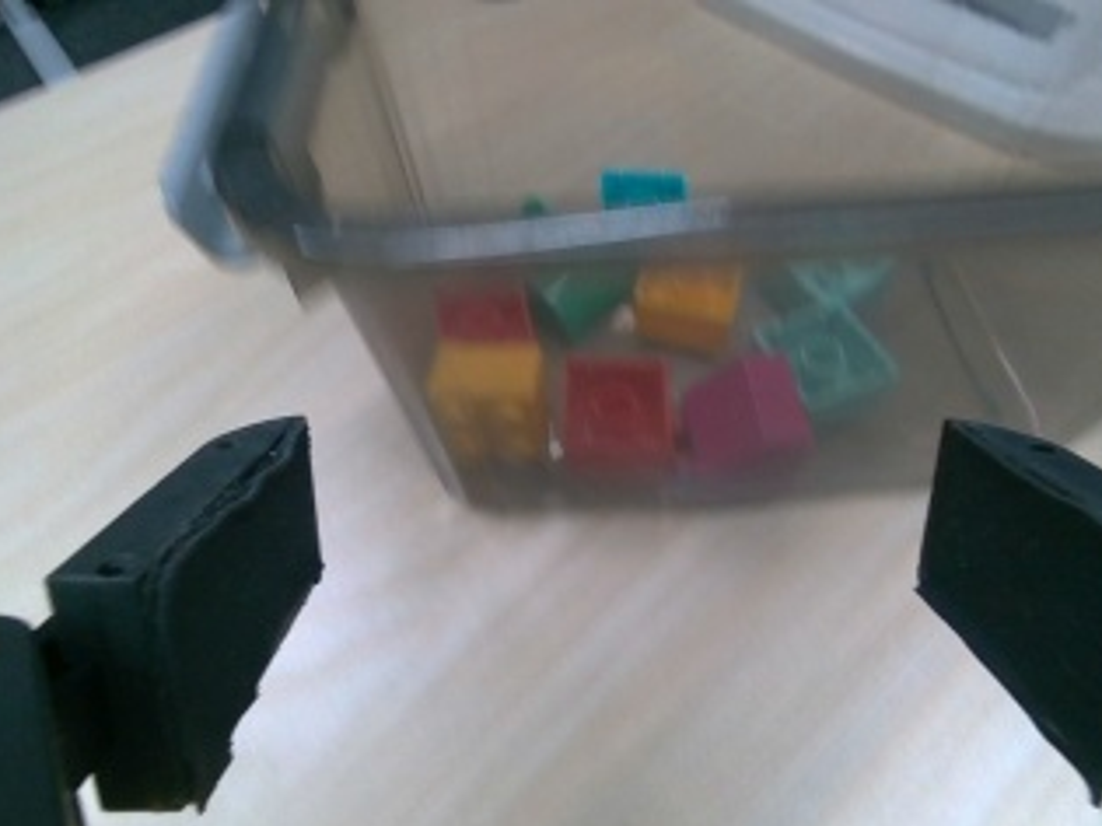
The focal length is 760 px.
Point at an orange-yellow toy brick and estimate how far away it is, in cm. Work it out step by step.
Location: (690, 295)
Endpoints: (634, 309), (736, 309)
Size in the image = 736 − 634 = 102 px
Real size ≈ 1.9 cm
Distance from the camera = focal length × real size / size in the image = 760 × 1.9 / 102 = 14.2 cm
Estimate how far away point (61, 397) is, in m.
0.271
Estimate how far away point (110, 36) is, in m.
1.616
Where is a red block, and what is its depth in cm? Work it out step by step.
Location: (617, 390)
Endpoints: (564, 413), (673, 413)
Size in the image = 673 − 564 = 109 px
Real size ≈ 2.6 cm
Distance from the camera = focal length × real size / size in the image = 760 × 2.6 / 109 = 18.1 cm
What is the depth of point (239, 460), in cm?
8.5
